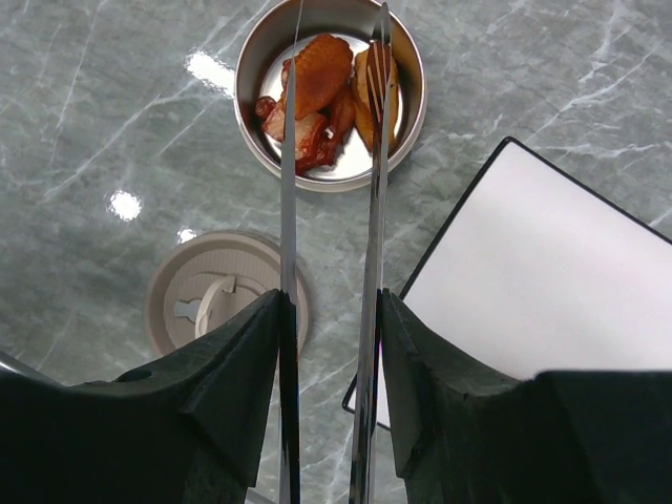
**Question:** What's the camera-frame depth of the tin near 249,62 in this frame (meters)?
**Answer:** 0.246 meters

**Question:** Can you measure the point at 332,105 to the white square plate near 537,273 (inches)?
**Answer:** 7.1 inches

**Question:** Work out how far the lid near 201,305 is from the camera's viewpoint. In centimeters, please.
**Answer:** 25.8 centimeters

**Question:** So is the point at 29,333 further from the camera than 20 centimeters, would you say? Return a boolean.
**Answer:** True

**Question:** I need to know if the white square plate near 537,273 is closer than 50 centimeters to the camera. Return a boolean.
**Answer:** True

